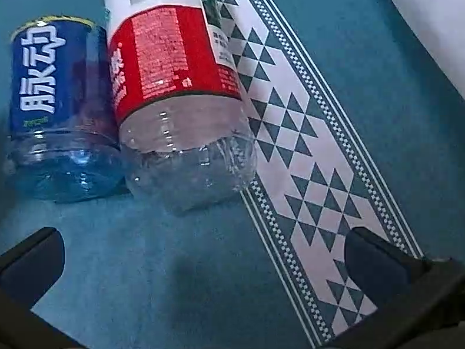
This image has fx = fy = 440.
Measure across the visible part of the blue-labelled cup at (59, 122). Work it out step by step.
Actual span ≈ 10.4 cm
Edge pixels: (45, 16), (70, 203)
Span in pixels = √((70 − 45)² + (203 − 16)²) = 189 px
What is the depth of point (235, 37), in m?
0.264
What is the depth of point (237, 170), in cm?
21.0
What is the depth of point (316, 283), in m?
0.205
